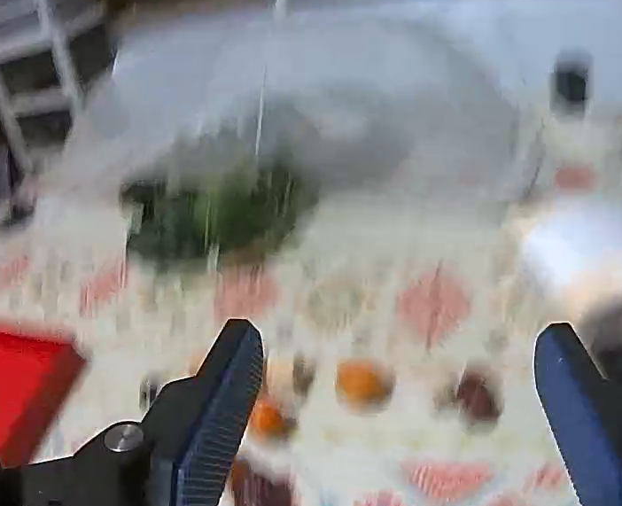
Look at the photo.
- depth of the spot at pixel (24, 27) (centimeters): 150.0
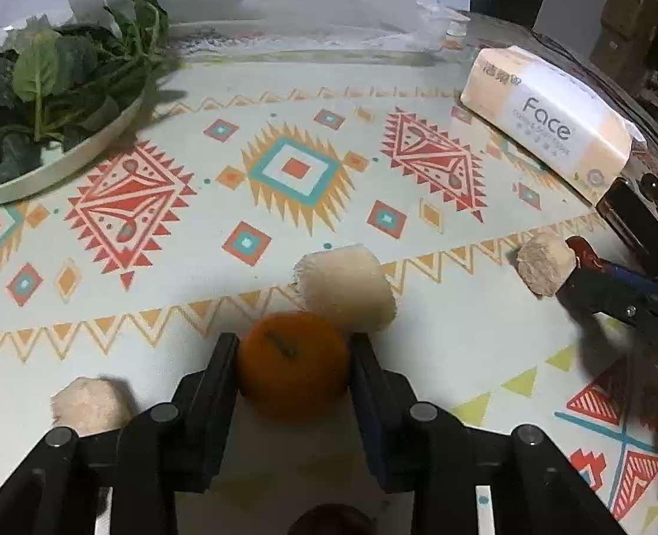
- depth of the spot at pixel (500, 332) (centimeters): 15.5
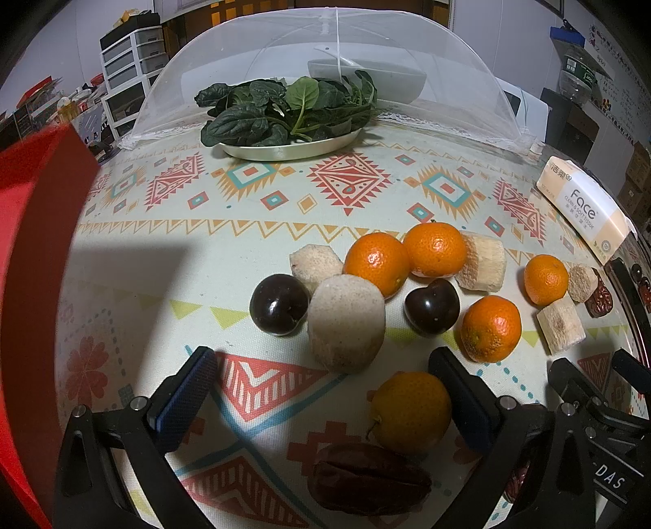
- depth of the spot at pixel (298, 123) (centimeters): 21.2
